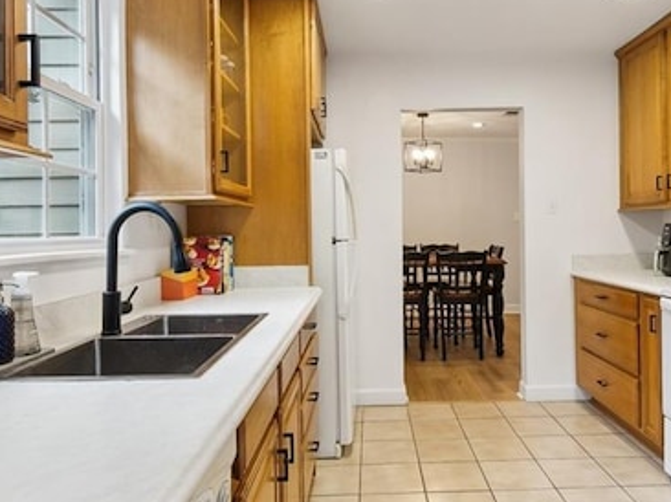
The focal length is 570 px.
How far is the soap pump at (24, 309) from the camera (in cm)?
139.0
